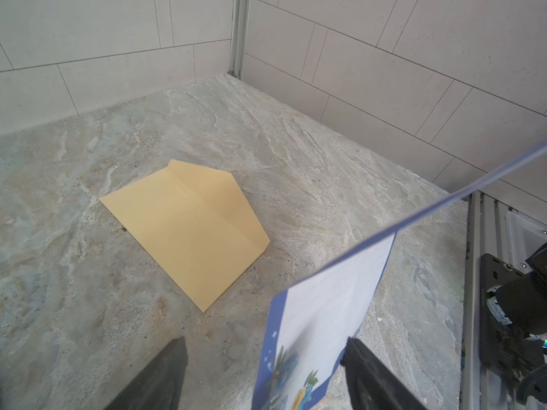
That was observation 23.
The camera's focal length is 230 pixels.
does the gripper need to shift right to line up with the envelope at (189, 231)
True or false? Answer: False.
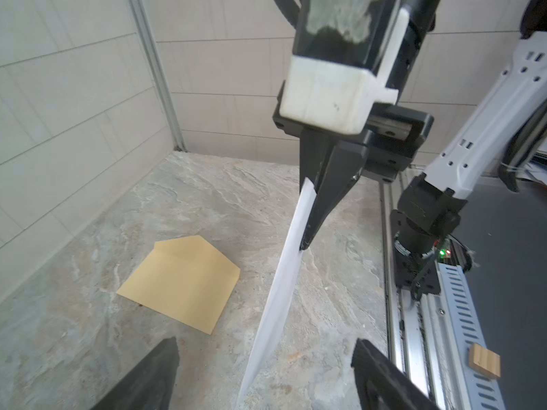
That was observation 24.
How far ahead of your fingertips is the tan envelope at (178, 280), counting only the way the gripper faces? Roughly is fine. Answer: 0.31 meters.
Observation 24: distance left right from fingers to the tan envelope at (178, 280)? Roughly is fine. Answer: 0.17 meters to the left.
